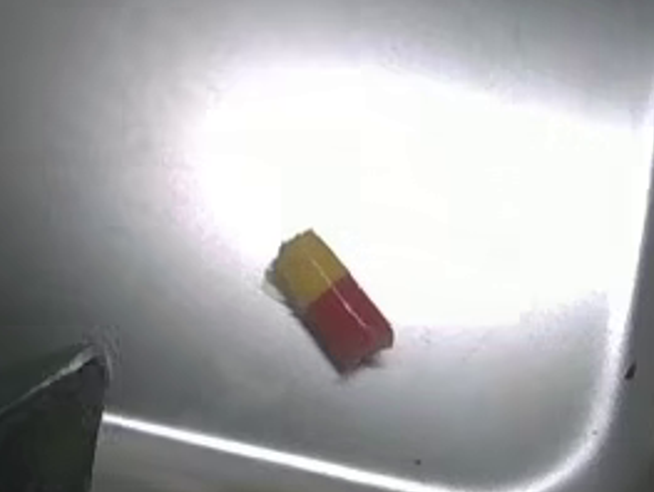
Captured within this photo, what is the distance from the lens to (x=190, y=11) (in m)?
0.140

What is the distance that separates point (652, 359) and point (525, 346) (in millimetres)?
16

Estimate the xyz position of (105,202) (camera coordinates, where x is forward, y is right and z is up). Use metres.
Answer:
(0.133, -0.029, 0.006)

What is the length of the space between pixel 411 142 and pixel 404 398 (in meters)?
0.035

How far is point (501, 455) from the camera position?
4.92 inches

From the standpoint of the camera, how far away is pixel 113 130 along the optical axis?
5.33 inches

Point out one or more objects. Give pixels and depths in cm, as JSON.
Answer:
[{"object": "red-yellow capsule", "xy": [334, 301], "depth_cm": 12.5}]

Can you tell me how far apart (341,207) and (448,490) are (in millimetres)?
40

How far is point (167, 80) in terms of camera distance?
0.451 ft

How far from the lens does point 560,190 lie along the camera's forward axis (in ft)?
0.441

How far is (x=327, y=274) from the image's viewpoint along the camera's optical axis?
0.126 meters

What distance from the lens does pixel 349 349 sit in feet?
0.411

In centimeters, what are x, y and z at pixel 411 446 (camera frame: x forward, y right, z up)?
(12.6, 1.1, -2.6)

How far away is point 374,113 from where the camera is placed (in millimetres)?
137

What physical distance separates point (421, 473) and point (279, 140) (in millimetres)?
48
